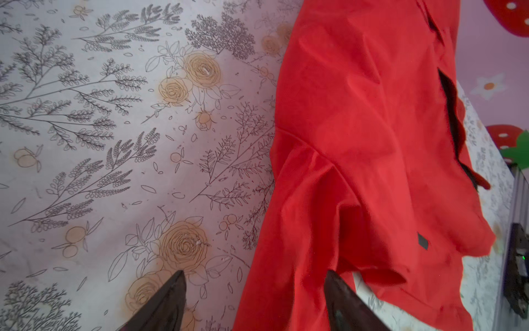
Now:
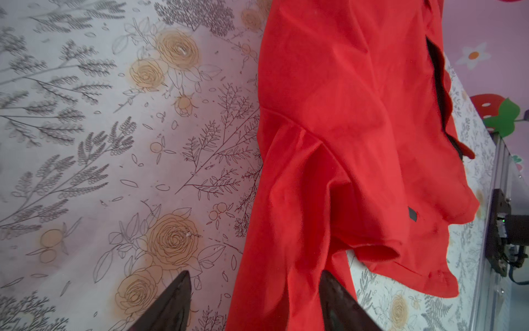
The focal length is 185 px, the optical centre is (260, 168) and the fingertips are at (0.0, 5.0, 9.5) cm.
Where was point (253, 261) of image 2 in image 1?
[260, 272]
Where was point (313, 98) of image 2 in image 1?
[326, 123]
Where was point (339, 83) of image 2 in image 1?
[352, 110]
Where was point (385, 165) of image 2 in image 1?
[394, 190]
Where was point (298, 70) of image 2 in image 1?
[313, 96]
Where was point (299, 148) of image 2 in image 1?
[311, 169]
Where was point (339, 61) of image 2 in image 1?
[353, 90]
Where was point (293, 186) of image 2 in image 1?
[304, 205]
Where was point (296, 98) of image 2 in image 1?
[310, 121]
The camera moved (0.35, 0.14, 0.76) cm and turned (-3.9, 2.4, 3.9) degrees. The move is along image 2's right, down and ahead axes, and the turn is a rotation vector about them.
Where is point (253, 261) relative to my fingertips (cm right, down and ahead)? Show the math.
Same point in image 1: (260, 272)
Lens distortion: small
Without the rotation = (260, 272) rotated by (3.9, -2.4, -3.9) degrees = (259, 256)
Shift in x = 259 - 253 = 6 px, too small to triangulate
Depth by eye ≈ 13.2 cm
Right of the camera ≈ -0.5 cm
Down from the camera ≈ 6.1 cm
From the fingertips = (right, down, depth) - fingertips = (-0.5, 6.1, 13.2) - (0.0, 5.0, 9.5) = (-0.5, 1.1, 3.7) cm
Between the fingers? no
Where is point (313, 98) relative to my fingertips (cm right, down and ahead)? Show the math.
Same point in image 1: (326, 123)
Lens distortion: small
Without the rotation = (326, 123) rotated by (3.9, -2.4, -3.9) degrees = (315, 106)
Shift in y = 106 - 98 = 8 px, too small to triangulate
Depth by eye ≈ 13.9 cm
Right of the camera ≈ 4.0 cm
Down from the camera ≈ -5.0 cm
From the fingertips = (right, down, depth) - fingertips = (4.0, -5.0, 13.9) - (0.0, 5.0, 9.5) = (4.0, -10.0, 4.4) cm
Between the fingers? no
